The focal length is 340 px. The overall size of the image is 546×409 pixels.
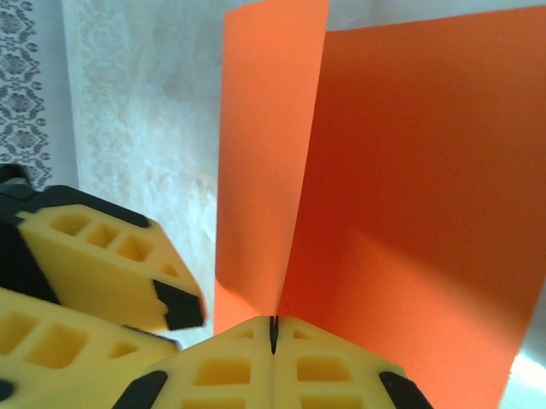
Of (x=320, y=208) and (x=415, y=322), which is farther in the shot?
(x=320, y=208)

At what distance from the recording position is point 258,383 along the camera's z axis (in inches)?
2.38

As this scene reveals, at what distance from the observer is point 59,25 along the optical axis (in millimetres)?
550

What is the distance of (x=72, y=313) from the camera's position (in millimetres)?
87

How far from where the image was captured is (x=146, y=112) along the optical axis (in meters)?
0.283

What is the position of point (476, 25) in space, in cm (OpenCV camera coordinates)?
(5.3, -4.8, 8.7)

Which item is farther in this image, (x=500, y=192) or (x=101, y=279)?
(x=101, y=279)

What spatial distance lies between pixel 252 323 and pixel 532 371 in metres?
0.074

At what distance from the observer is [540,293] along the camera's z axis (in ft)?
0.273

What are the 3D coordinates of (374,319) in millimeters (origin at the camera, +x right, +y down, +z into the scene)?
(38, 41, 124)

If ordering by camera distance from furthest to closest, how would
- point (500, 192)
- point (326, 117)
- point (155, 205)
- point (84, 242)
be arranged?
1. point (155, 205)
2. point (326, 117)
3. point (84, 242)
4. point (500, 192)

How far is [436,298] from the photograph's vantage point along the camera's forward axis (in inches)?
4.11

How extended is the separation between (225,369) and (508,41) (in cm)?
10.2

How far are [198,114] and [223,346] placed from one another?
16.8 cm

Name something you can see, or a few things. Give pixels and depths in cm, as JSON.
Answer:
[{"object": "wider panel", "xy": [418, 221], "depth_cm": 10.6}]

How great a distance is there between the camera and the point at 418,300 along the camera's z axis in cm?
10.9

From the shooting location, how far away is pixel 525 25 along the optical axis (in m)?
0.079

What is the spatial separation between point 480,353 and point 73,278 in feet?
0.427
